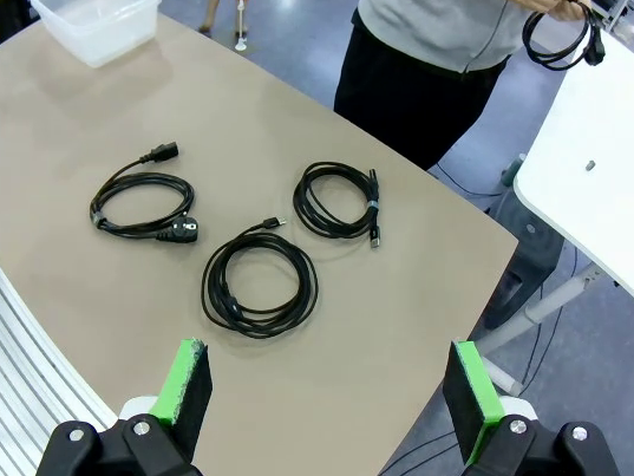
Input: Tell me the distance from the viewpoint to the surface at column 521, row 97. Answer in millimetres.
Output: 2343 mm
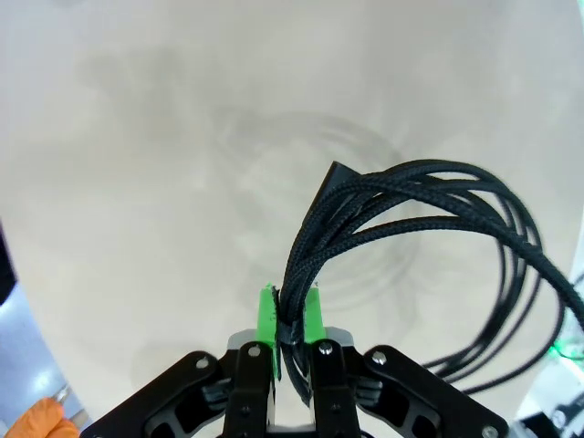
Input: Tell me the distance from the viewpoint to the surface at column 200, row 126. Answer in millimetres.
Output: 223 mm
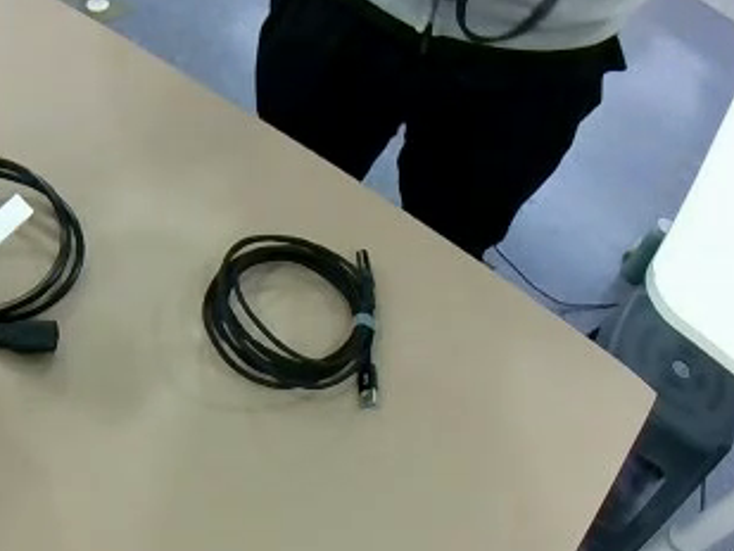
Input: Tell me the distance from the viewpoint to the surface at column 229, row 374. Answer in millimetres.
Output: 613 mm
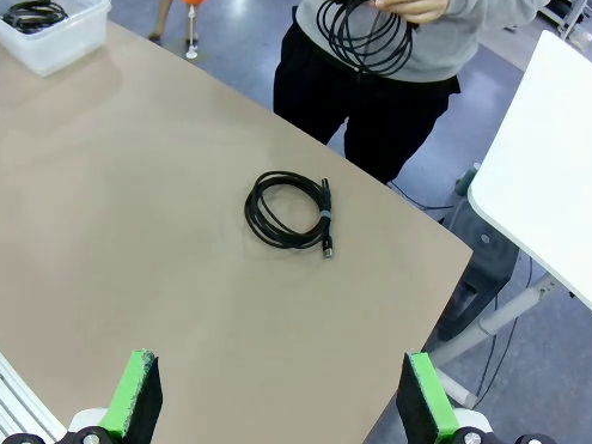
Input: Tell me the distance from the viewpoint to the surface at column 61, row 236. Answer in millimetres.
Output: 564 mm
